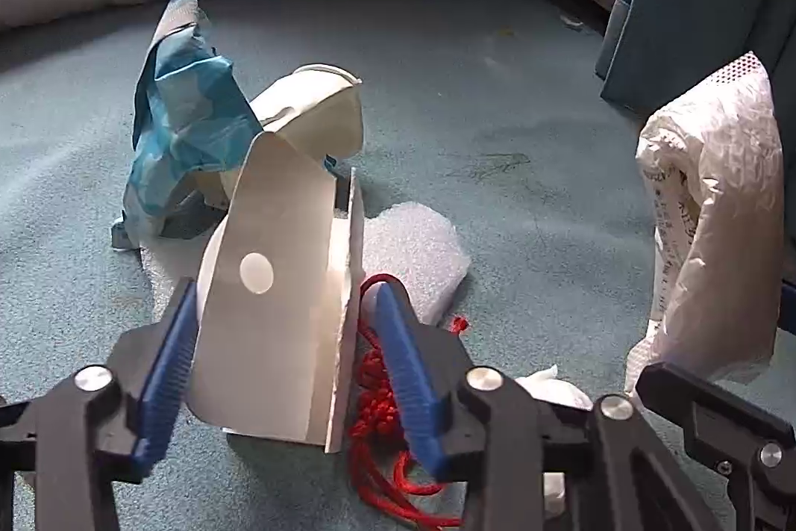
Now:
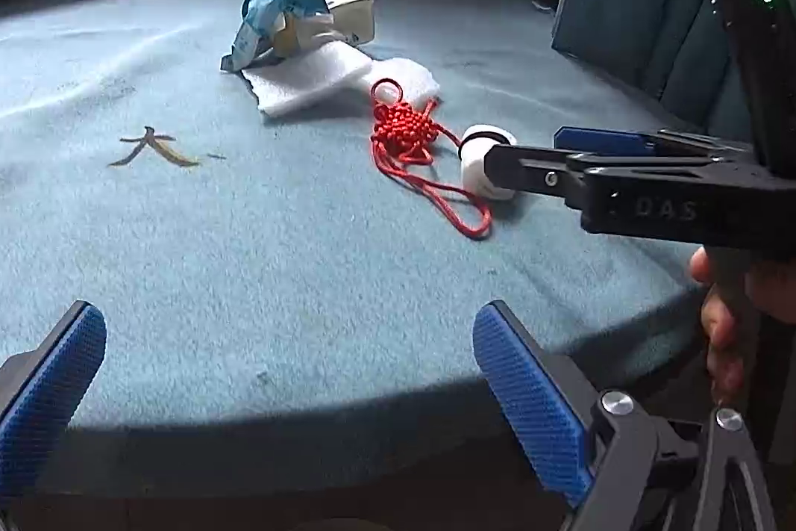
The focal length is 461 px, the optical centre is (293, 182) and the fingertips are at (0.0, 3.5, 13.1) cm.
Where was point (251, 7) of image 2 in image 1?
[138, 153]
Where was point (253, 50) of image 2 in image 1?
[150, 232]
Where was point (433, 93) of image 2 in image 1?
[461, 279]
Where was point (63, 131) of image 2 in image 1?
out of view
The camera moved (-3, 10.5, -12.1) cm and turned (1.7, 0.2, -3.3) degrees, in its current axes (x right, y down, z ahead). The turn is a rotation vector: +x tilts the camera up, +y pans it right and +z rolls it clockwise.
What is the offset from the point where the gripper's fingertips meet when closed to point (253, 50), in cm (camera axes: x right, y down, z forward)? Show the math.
In image 1: (150, 232)
Lens distortion: small
With the camera's turn undone = (150, 232) rotated by (-1.7, -0.2, 3.3) degrees = (145, 238)
Disparity in y = 238 - 50 = 188 px
Pixels from centre = 238 - 182 = 56 px
Depth = (focal length × move down - pixels from centre × move ahead) / disparity = (461 × 10.5 - 56 × (-12.1)) / 188 = (4840.5 - (-677.6)) / 188 = 5518.1 / 188 = 29.4 cm
Right of the camera ≈ -2.6 cm
Down from the camera ≈ -8.7 cm
From the fingertips = (right, down, depth) - fingertips = (-2.6, -8.7, 29.4) - (0.0, 3.5, 13.1) = (-2.6, -12.2, 16.3) cm
Is that point where the fingertips would close? no
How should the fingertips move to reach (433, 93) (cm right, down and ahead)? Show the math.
In image 1: (461, 279)
Lens distortion: small
With the camera's turn undone = (461, 279) rotated by (-1.7, -0.2, 3.3) degrees = (454, 303)
Disparity in y = 303 - 93 = 210 px
Pixels from centre = 303 - 182 = 121 px
Depth = (focal length × move down - pixels from centre × move ahead) / disparity = (461 × 10.5 - 121 × (-12.1)) / 210 = (4840.5 - (-1464.1)) / 210 = 6304.6 / 210 = 30.0 cm
Right of the camera ≈ 9.6 cm
Down from the camera ≈ -6.1 cm
From the fingertips = (right, down, depth) - fingertips = (9.6, -6.1, 30.0) - (0.0, 3.5, 13.1) = (9.6, -9.6, 16.9) cm
Is that point where the fingertips would close? no
